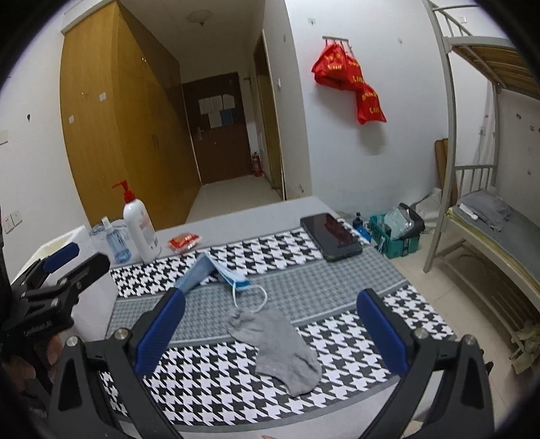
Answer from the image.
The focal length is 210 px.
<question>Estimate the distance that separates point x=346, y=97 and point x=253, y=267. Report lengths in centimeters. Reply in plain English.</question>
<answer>Measured in 3D, the distance from point x=346, y=97 to point x=253, y=267 is 134.1 cm.</answer>
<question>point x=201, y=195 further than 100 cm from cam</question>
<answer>Yes</answer>
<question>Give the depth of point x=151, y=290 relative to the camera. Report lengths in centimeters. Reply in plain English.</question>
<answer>The distance from the camera to point x=151, y=290 comes out to 34.6 cm.</answer>
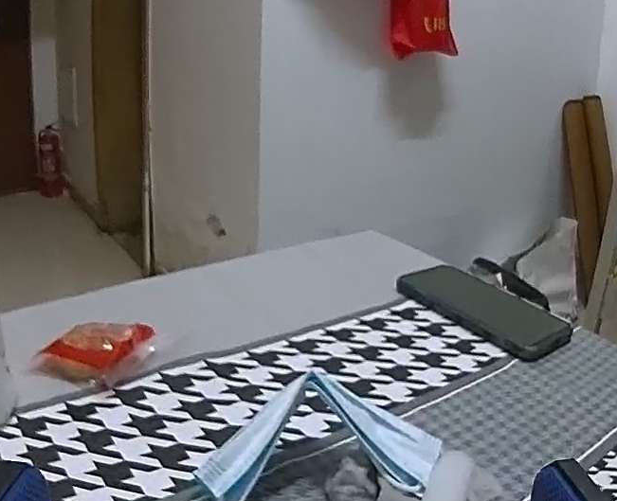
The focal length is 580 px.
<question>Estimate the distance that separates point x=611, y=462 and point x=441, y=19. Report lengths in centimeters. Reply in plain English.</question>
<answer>Measured in 3D, the distance from point x=611, y=462 to point x=441, y=19 is 143.0 cm.</answer>
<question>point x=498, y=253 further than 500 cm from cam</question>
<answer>No</answer>
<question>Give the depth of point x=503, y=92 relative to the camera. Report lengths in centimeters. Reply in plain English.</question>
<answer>The distance from the camera to point x=503, y=92 comes out to 189.4 cm.</answer>
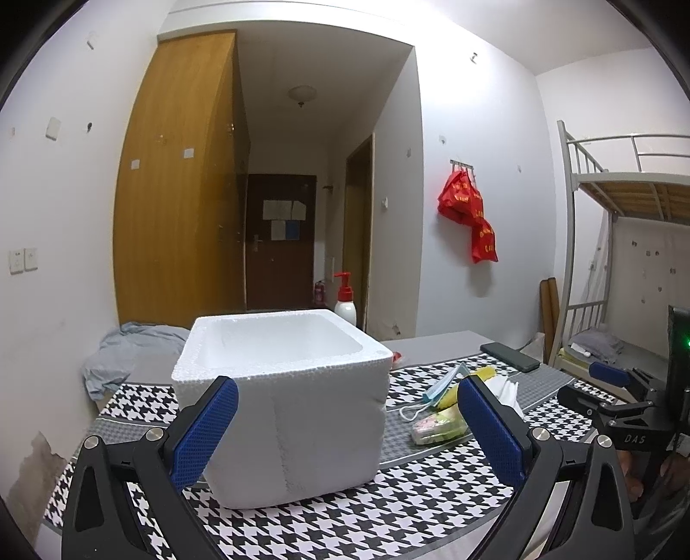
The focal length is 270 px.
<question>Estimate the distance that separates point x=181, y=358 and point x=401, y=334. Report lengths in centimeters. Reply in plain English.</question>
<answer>Measured in 3D, the distance from point x=181, y=358 to point x=401, y=334 is 171.5 cm.</answer>
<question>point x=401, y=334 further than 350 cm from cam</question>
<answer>No</answer>
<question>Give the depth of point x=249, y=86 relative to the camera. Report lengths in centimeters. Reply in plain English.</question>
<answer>The distance from the camera to point x=249, y=86 comes out to 181.2 cm.</answer>
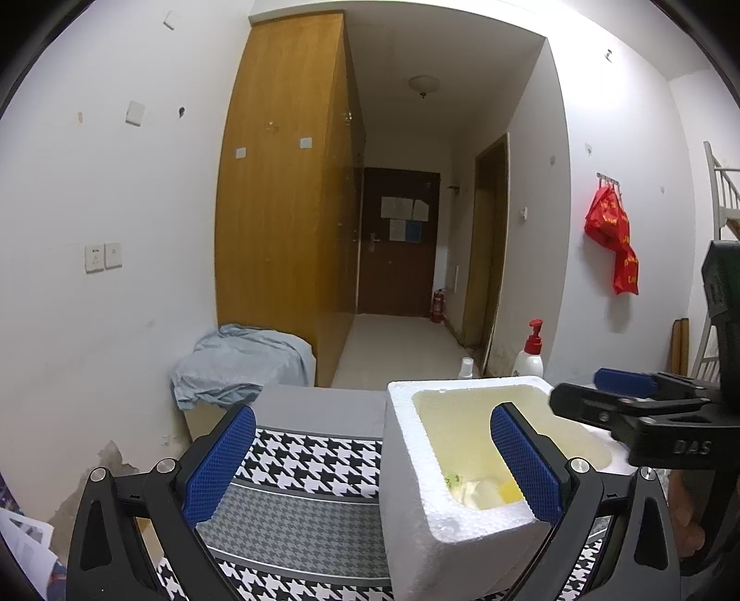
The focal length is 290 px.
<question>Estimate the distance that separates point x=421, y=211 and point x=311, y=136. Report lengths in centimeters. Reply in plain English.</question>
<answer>Measured in 3D, the distance from point x=421, y=211 to point x=311, y=136 is 272.4 cm.</answer>
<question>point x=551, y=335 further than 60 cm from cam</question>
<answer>Yes</answer>
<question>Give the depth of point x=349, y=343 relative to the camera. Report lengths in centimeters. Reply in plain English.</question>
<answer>The distance from the camera to point x=349, y=343 comes out to 294.5 cm.</answer>
